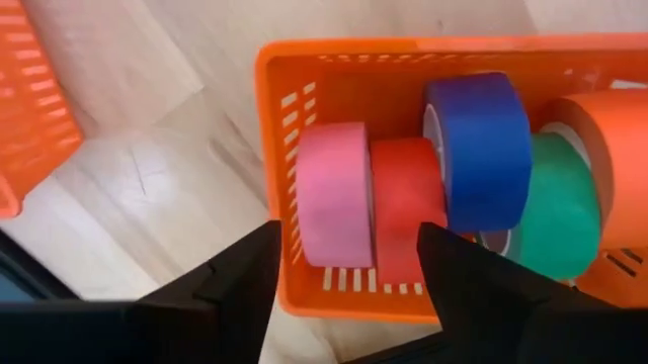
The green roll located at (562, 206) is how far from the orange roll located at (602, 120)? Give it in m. Close to 0.029 m.
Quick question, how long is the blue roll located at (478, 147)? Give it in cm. around 5.3 cm
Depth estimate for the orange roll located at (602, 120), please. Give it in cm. I'd say 10.0 cm.
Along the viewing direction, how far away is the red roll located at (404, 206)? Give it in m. I'd estimate 0.110 m.
